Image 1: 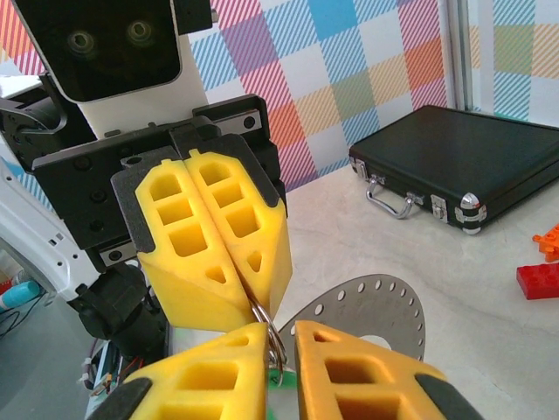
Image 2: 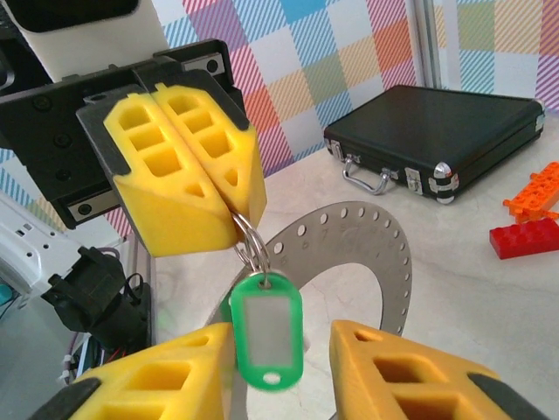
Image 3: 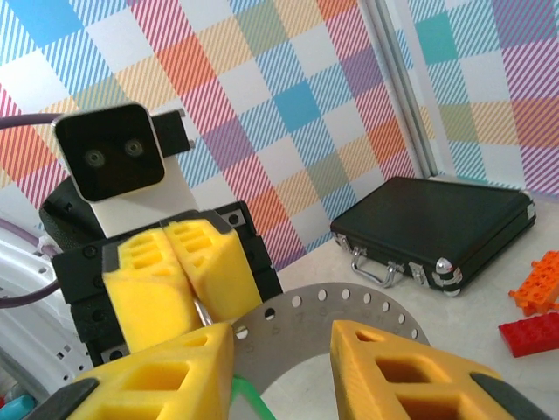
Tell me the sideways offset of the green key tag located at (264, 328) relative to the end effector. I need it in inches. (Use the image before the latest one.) Left 0.2 in
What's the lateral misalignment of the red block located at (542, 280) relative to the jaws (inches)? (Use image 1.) Right 11.1 in
